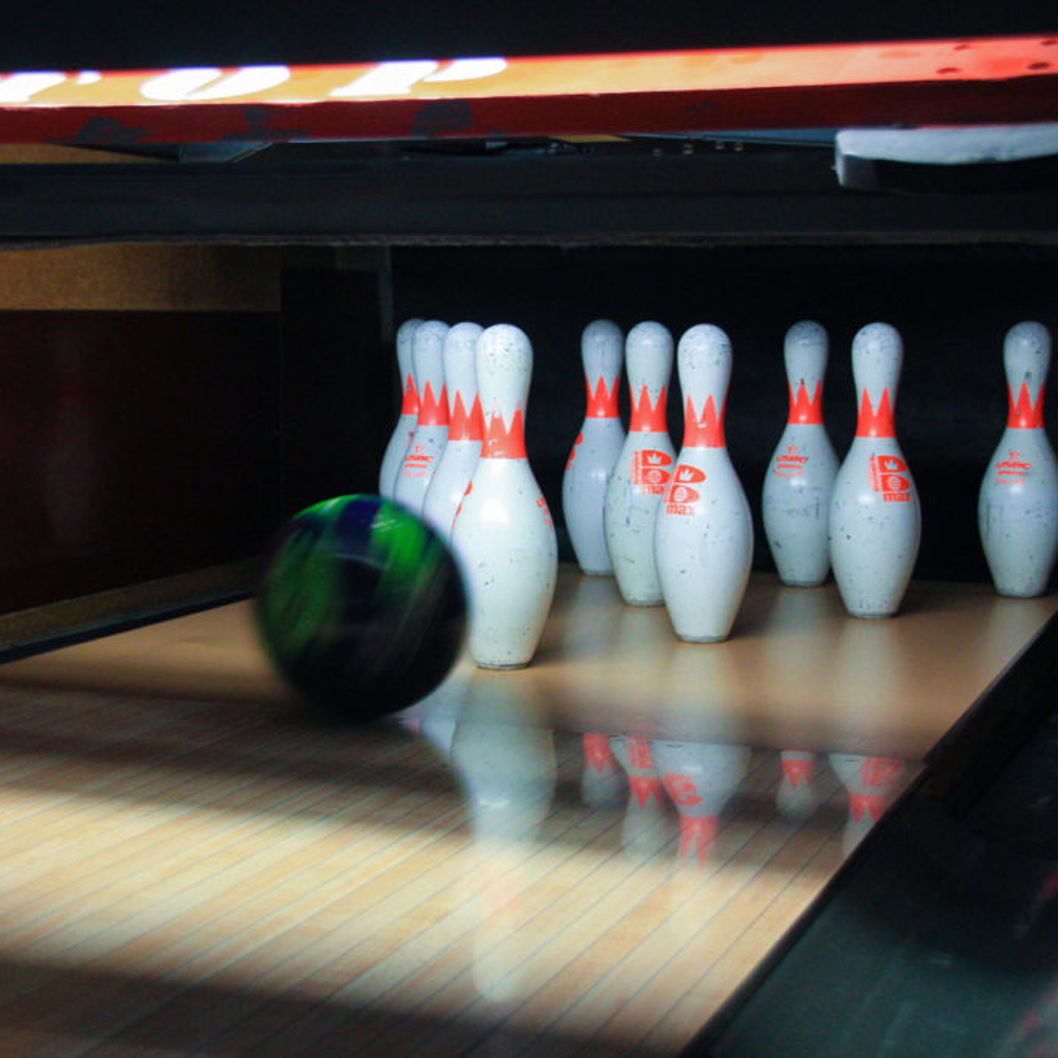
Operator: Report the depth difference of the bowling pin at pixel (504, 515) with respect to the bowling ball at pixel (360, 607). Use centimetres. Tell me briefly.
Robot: 37cm.
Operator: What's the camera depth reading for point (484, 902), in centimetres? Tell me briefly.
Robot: It's roughly 196cm from the lens.
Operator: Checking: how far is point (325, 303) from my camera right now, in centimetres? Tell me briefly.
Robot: Around 369cm.
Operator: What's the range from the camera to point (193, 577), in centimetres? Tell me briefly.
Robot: Depth: 343cm.
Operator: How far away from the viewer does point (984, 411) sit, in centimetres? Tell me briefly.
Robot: Around 336cm.
